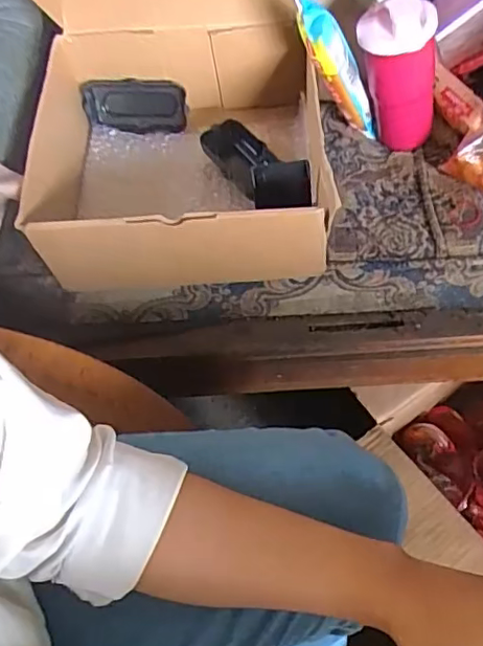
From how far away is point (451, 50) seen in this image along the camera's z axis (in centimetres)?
69.3

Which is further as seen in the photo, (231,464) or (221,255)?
(221,255)

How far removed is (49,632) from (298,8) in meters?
0.543

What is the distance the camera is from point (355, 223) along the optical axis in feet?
1.994

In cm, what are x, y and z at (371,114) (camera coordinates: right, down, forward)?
(14.8, -23.4, 67.1)

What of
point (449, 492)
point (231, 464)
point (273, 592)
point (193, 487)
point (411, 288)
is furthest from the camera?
point (449, 492)

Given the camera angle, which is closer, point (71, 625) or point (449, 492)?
point (71, 625)

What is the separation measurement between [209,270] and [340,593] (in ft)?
1.065

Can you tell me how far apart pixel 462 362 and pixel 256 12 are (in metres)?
0.447

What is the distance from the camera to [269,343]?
597 millimetres

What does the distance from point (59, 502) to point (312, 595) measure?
5.74 inches

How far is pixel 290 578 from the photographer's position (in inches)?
12.22

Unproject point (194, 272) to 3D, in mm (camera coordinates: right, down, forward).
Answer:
(-43, -46, 555)

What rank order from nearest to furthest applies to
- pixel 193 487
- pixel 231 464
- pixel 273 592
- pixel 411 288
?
pixel 273 592 → pixel 193 487 → pixel 231 464 → pixel 411 288

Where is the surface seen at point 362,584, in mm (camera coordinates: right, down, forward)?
(65, 142, 302)

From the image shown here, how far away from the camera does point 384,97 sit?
613mm

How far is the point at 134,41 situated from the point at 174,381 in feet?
1.178

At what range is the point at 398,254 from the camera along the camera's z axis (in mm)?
579

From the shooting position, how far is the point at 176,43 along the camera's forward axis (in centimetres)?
63.8

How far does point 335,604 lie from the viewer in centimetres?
30.7

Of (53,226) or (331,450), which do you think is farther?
(53,226)

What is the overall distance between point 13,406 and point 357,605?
20.5cm

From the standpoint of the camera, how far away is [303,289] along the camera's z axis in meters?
0.591
